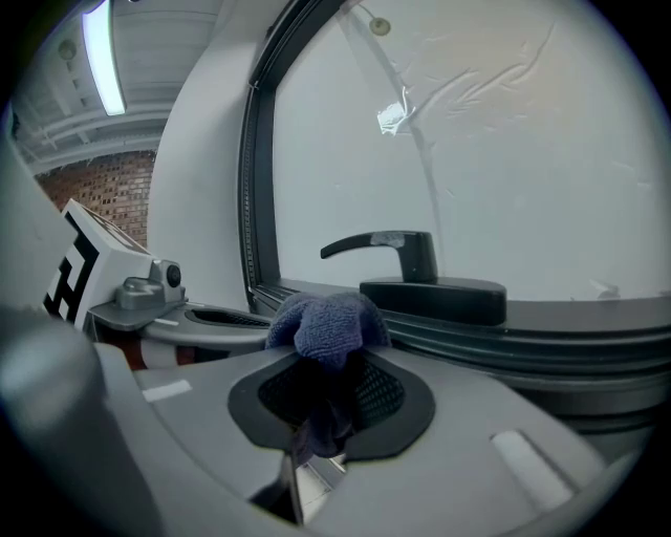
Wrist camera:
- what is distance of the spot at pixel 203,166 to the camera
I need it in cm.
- roughly 36.8 cm
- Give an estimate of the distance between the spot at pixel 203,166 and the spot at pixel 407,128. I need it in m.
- roughly 0.576 m
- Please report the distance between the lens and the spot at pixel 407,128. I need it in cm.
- roughly 13.2 cm
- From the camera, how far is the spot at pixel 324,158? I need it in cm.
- roughly 24.1 cm
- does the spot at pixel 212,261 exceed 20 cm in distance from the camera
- yes
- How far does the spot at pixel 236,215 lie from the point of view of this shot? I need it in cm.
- roughly 44.5 cm
